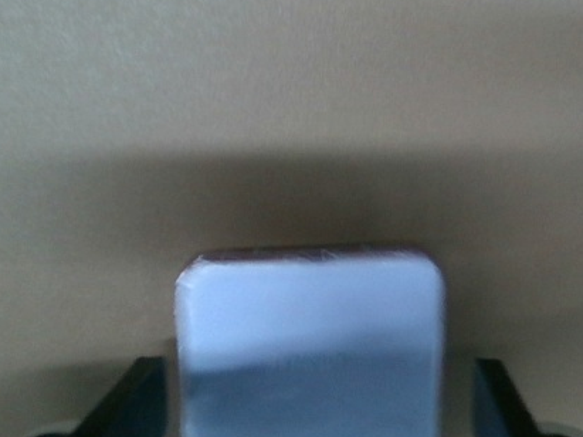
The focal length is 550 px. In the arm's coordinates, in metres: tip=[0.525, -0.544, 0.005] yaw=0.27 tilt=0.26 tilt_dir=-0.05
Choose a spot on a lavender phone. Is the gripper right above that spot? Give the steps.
Lavender phone: at (307, 365)
Spot straight below the gripper: (320, 374)
Gap right in the image ~ -0.007 m
Gap up in the image ~ 0.016 m
Image right, in the arm's axes = (cos(yaw), sin(yaw)) = (cos(0.27), sin(0.27)) = (0.964, 0.267)
Image up, in the arm's axes = (-sin(yaw), cos(yaw)) = (-0.267, 0.964)
Move = gap right * image right + gap up * image up = -0.007 * (0.964, 0.267) + 0.016 * (-0.267, 0.964) = (-0.011, 0.014) m
Target = tip + move = (0.525, -0.544) + (-0.011, 0.014) = (0.514, -0.530) m
Length of the move = sqrt((-0.011)**2 + 0.014**2) = 0.018 m
Lined up (within 0.02 m)? 0.018 < 0.02, so yes
